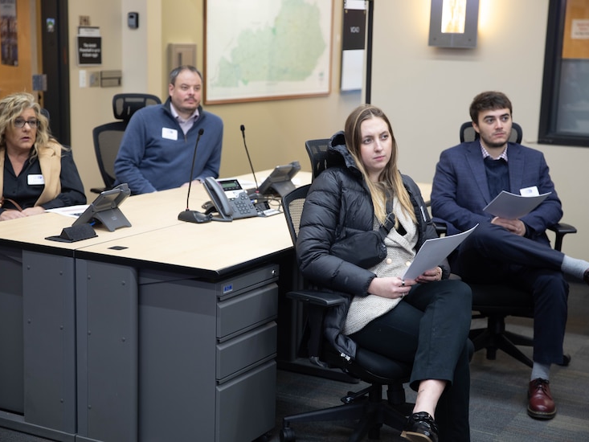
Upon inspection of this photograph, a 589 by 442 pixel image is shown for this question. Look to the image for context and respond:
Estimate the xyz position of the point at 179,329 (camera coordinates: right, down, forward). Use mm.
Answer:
(-384, 361, 2727)

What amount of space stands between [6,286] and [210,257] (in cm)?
80

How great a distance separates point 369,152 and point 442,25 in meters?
2.68

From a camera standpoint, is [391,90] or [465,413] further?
[391,90]

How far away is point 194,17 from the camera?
21.7ft

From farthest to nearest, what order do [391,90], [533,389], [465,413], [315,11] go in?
[315,11] > [391,90] > [533,389] > [465,413]

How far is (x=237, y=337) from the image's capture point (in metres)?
2.77

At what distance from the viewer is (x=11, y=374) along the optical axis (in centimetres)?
306

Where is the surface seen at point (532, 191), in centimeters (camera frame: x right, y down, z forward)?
(111, -14, 379)

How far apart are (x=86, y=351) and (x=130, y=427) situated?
0.99ft

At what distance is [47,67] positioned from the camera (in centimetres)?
591

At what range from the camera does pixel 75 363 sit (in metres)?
2.85

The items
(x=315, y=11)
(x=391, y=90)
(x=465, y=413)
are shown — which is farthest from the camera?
(x=315, y=11)

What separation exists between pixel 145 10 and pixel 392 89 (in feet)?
6.45

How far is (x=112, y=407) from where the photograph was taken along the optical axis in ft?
9.21

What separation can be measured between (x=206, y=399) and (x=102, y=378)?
0.39 meters

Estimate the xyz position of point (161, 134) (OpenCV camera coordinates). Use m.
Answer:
(-0.75, -0.49, 4.63)

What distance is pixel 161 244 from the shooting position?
2.99 metres

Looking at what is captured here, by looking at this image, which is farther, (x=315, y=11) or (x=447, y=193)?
(x=315, y=11)

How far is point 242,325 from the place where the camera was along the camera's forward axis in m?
2.77

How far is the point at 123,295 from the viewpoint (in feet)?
9.00

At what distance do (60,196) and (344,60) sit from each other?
5.52 metres

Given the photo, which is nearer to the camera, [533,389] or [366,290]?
[366,290]
